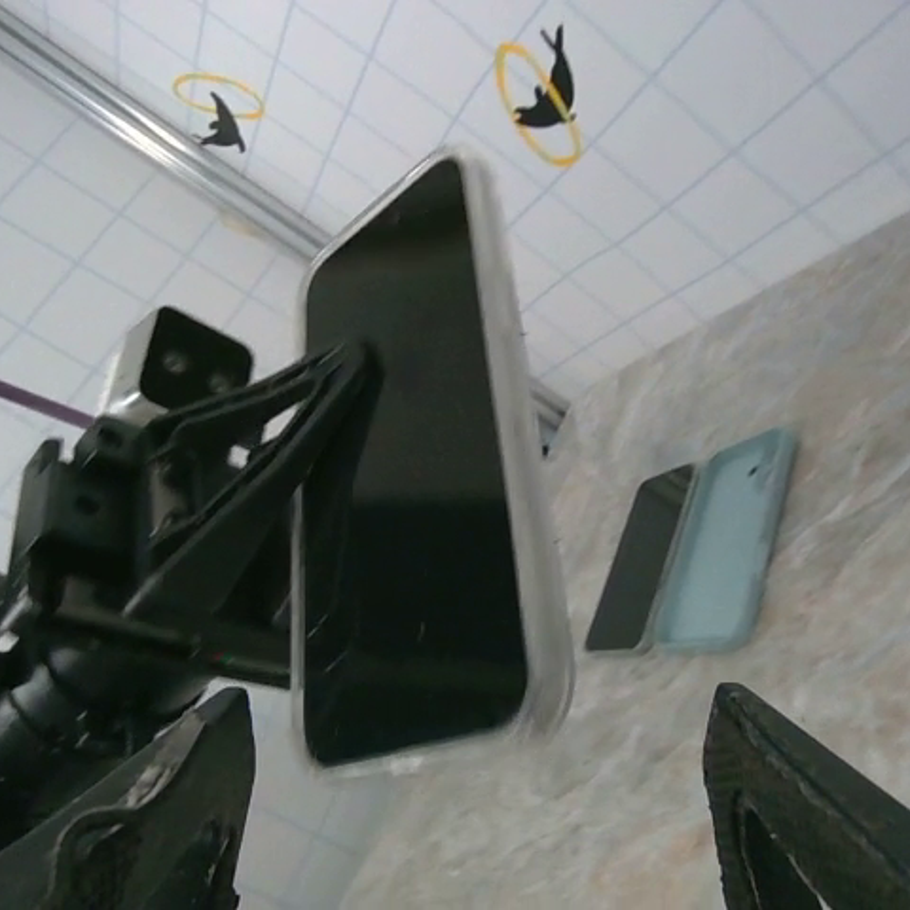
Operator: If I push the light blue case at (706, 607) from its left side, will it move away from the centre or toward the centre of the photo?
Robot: away from the centre
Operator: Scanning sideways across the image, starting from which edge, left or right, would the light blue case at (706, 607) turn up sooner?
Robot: right
